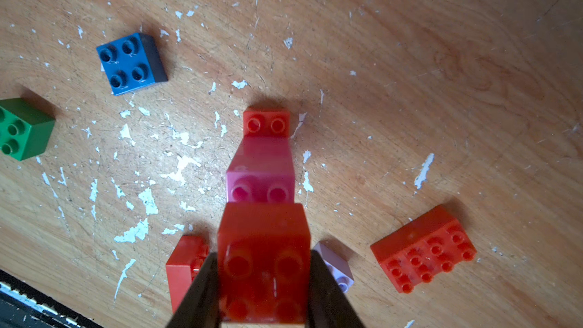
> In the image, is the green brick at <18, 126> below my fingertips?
no
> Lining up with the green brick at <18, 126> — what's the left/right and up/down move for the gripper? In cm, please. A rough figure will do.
18 centimetres to the left / 2 centimetres up
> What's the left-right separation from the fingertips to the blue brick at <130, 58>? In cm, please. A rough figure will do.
9 centimetres to the left
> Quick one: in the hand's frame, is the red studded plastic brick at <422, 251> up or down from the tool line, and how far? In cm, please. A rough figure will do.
6 centimetres down
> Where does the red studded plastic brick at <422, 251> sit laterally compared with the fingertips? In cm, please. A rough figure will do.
12 centimetres to the right
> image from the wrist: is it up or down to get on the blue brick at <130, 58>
up
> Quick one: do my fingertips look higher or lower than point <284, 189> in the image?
lower
